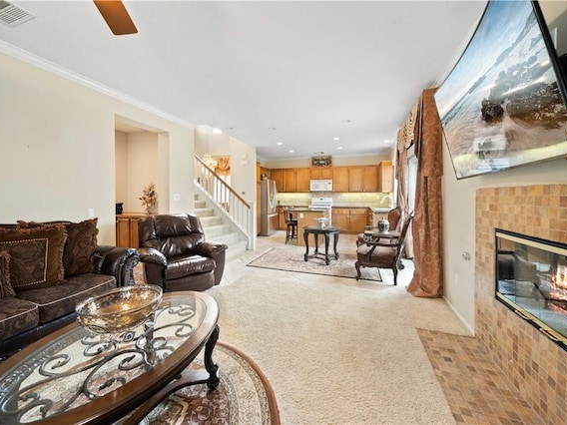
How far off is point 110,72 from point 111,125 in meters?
0.81

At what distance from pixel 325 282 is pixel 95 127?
3.83 m

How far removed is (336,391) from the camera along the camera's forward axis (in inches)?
61.6

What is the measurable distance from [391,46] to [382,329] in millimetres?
2662

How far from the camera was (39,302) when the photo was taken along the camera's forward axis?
1.78 meters

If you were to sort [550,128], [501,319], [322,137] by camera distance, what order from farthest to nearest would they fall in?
[322,137]
[501,319]
[550,128]

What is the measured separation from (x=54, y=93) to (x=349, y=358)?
13.6 feet

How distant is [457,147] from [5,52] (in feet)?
14.4

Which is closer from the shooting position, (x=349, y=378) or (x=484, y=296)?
(x=349, y=378)

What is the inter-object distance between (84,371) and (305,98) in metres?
3.62

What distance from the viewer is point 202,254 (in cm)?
338

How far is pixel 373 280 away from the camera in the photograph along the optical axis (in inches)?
146

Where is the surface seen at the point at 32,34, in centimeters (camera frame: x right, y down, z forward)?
(-229, -162, 215)

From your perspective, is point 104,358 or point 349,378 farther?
point 349,378

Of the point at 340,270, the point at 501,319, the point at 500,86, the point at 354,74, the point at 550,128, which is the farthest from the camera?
the point at 340,270

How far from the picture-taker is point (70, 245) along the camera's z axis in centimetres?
236

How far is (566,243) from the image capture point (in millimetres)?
1248

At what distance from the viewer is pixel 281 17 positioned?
192 centimetres

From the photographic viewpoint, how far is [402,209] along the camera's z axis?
4816 millimetres

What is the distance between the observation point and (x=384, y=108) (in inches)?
156

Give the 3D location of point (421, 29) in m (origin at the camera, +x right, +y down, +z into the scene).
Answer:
(1.16, -1.55, 2.10)

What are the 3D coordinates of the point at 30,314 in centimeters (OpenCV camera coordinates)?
(-180, 73, 168)
